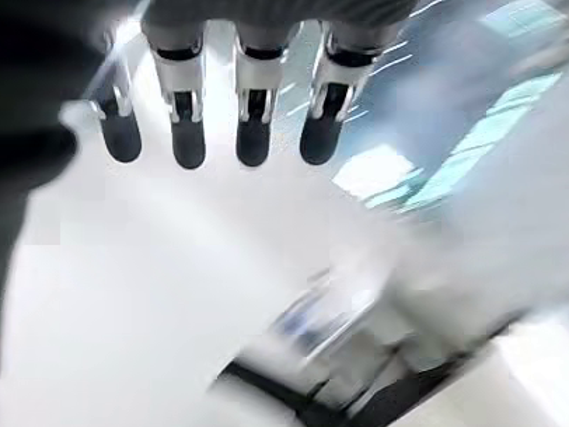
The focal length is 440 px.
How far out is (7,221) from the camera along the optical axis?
55mm

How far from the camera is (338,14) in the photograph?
9.1 centimetres

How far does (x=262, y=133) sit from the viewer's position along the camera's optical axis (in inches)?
7.53

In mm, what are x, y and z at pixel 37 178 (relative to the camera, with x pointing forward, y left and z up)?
(55, 33, 5)

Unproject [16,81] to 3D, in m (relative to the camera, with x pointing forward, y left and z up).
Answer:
(0.048, 0.031, 0.015)

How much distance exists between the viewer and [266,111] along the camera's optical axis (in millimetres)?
180

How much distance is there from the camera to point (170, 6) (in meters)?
0.084

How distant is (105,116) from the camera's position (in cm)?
16.7

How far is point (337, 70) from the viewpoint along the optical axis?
14.6 centimetres

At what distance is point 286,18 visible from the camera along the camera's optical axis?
0.296 ft

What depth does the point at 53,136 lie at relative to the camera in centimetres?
5.6

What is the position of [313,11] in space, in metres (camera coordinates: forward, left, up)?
(0.089, -0.005, 0.038)
